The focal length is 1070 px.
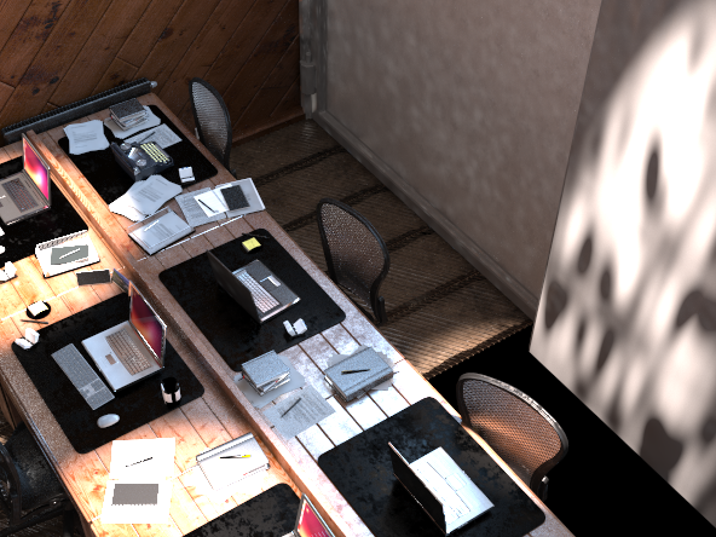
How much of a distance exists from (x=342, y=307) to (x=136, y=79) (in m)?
2.39

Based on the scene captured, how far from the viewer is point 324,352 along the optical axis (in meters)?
5.39

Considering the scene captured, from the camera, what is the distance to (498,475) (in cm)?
488

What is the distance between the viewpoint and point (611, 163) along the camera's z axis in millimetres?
5025

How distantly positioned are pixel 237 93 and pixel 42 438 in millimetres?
3344

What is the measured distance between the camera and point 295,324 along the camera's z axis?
5.49 meters

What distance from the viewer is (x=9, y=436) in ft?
19.3

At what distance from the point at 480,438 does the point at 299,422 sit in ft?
2.82

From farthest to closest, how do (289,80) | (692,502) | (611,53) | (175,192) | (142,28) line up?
(289,80) → (142,28) → (175,192) → (692,502) → (611,53)

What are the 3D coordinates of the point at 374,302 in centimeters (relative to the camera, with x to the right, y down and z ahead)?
(9, 19, 581)

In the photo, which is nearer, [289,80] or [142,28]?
[142,28]

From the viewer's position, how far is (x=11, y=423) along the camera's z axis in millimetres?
5846

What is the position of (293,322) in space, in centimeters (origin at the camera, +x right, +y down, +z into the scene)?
(-34, 28, 553)

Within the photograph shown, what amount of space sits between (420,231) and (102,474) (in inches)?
121

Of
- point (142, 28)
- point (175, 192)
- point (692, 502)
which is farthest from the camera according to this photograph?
point (142, 28)

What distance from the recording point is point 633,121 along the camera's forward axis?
4.80 m

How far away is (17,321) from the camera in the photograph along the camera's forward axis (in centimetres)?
550

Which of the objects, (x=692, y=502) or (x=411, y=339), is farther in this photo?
(x=411, y=339)

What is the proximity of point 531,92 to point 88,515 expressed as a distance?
316 cm

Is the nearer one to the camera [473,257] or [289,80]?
[473,257]

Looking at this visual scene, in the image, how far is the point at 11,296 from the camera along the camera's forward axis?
562cm

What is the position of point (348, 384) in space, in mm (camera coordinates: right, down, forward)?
(-44, 560, 5185)

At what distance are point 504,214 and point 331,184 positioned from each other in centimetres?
147
